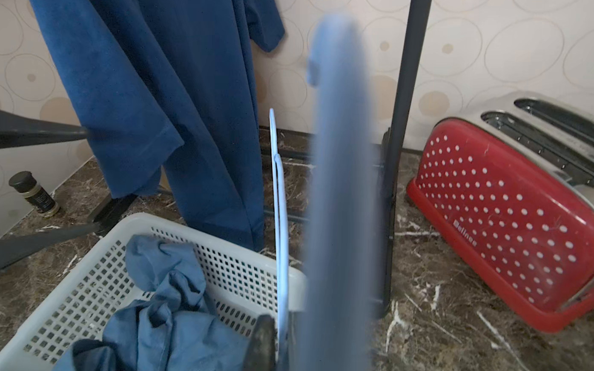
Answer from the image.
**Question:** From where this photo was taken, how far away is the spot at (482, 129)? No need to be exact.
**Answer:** 0.40 m

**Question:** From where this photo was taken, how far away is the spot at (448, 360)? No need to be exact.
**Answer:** 0.40 m

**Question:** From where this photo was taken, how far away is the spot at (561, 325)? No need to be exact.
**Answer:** 0.39 m

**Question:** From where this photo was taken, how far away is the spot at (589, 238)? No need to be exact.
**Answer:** 0.31 m

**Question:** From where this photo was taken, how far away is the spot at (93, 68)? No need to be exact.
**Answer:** 0.21 m

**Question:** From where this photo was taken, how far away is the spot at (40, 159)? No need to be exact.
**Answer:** 0.70 m

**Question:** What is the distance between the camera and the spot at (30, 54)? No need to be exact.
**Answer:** 0.64 m

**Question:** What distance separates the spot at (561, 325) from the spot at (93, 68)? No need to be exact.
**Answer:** 0.59 m

